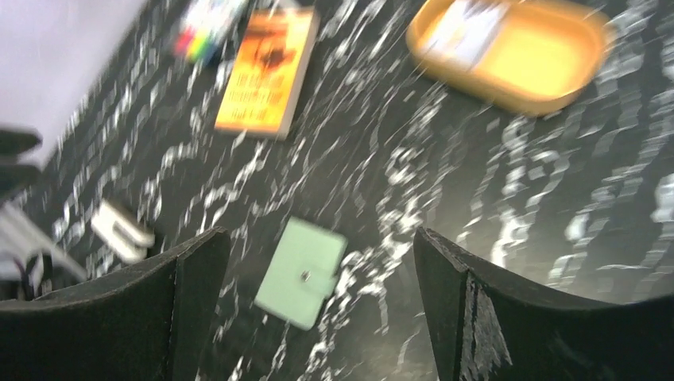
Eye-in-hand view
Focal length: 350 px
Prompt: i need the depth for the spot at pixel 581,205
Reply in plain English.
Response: It's roughly 334mm from the lens.

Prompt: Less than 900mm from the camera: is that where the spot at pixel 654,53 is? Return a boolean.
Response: true

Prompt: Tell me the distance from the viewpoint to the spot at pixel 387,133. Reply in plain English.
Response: Roughly 415mm.

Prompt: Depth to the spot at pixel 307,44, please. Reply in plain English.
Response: Maybe 467mm.

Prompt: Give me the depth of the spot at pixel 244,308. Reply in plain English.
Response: Around 412mm.

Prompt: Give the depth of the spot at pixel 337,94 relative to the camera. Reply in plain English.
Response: The spot at pixel 337,94 sits about 451mm away.

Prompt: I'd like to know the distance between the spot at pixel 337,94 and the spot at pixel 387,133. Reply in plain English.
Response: roughly 91mm

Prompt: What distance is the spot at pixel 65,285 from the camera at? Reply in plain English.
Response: 504mm.

